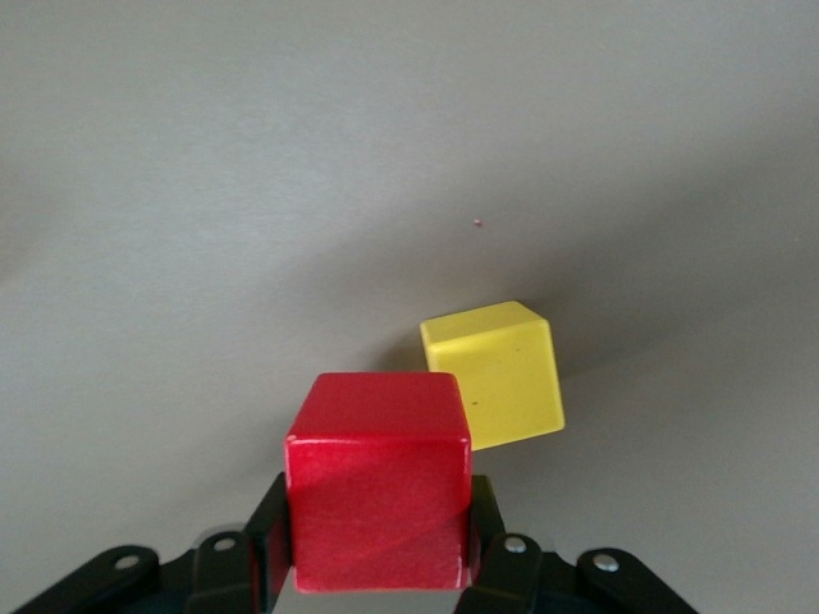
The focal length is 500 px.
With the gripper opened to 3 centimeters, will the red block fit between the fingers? no
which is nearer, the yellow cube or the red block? the red block
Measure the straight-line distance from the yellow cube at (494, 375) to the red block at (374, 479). 9.1 centimeters
